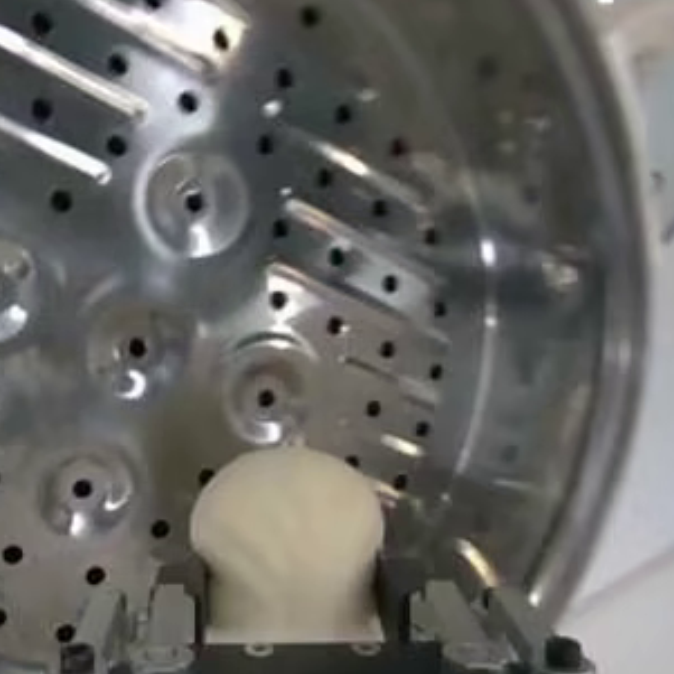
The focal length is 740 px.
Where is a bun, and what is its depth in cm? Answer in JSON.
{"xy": [285, 540], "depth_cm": 22.9}
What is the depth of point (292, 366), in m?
0.27
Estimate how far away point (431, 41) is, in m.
0.25
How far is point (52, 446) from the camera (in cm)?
24.4
